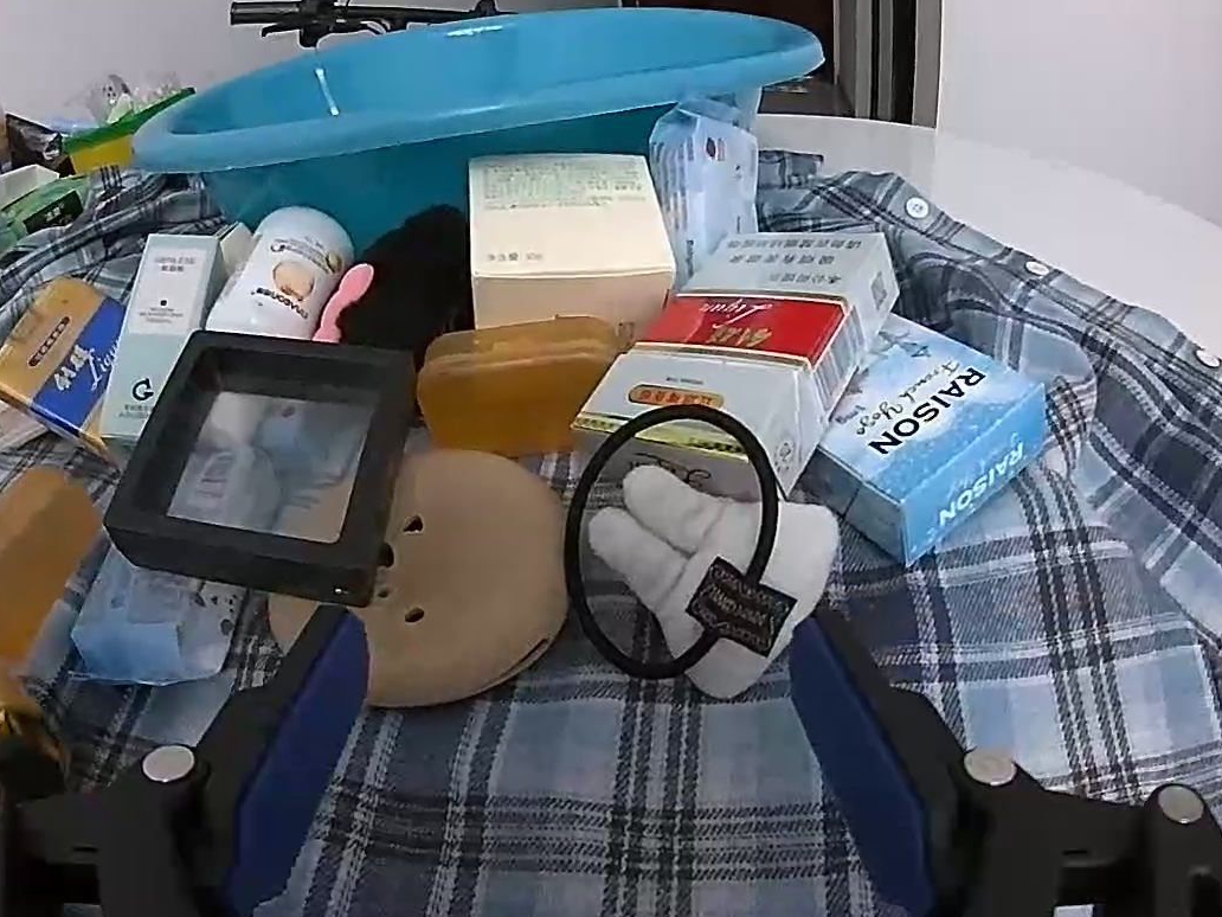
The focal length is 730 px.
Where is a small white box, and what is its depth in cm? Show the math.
Position in the image: (565, 231)
Opposite edges: (471, 243), (669, 243)
Span in pixels = 669 - 471 = 198 px
Physical span ~ 5.6 cm
Depth = focal length * physical span / span in pixels = 730 * 5.6 / 198 = 20.6 cm
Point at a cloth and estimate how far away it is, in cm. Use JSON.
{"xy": [578, 916], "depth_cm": 11.3}
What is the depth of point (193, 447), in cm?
17.5
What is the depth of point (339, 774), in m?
0.142
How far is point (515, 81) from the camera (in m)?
0.463
